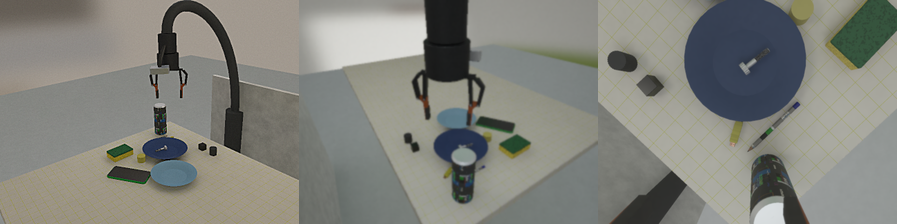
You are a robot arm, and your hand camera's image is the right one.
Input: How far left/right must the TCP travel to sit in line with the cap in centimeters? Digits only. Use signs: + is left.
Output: 16.1
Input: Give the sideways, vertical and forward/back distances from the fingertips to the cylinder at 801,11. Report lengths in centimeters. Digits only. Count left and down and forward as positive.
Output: -9.1, -17.4, 17.0
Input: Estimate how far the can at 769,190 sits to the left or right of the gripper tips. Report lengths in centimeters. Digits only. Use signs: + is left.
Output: -4.1
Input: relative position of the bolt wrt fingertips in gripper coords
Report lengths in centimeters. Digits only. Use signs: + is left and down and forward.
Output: -2.6, -10.7, 17.2
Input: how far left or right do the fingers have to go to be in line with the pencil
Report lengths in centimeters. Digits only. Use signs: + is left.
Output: -5.9
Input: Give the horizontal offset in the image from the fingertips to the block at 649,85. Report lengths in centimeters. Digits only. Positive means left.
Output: 12.5
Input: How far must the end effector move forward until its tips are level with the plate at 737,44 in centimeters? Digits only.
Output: 18.8
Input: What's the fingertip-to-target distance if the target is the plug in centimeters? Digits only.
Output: 17.5
